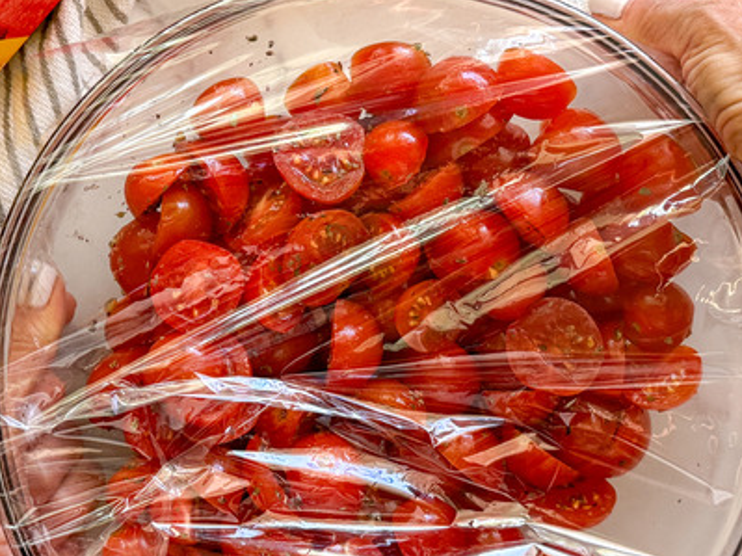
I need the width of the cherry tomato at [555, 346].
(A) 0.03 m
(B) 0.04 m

(A)

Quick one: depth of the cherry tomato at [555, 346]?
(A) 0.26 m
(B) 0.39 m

(B)

